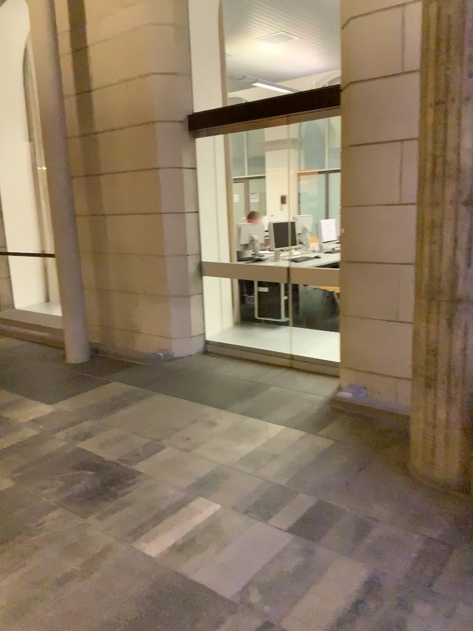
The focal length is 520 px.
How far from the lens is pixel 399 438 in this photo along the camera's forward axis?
310 cm

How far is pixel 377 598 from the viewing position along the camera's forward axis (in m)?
1.86

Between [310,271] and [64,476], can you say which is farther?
[310,271]

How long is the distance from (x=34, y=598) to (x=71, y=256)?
336 centimetres

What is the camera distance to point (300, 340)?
4.81 metres

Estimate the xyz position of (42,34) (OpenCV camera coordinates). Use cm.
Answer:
(-164, -232, 445)

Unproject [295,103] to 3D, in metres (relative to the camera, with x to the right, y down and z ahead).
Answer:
(0.47, -1.59, 4.05)

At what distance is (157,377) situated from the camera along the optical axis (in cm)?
438

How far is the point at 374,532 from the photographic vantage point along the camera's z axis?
2.22 meters

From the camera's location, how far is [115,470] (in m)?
2.84

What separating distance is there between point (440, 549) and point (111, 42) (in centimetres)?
462

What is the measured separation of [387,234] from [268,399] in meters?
1.41

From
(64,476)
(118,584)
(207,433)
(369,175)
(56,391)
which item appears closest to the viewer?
(118,584)

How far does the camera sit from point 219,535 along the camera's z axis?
2.26 metres

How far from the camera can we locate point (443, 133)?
2240 mm

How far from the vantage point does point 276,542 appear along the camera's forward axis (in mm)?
2191

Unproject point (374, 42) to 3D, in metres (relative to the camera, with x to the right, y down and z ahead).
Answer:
(0.87, -1.67, 3.29)

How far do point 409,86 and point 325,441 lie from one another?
7.18 feet

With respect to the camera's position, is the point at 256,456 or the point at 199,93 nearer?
the point at 256,456

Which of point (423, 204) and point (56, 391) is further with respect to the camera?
point (56, 391)

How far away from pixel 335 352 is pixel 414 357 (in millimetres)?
1936

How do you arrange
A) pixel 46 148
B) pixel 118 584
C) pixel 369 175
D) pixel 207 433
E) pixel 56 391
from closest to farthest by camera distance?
pixel 118 584 < pixel 207 433 < pixel 369 175 < pixel 56 391 < pixel 46 148

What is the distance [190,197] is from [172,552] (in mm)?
3295
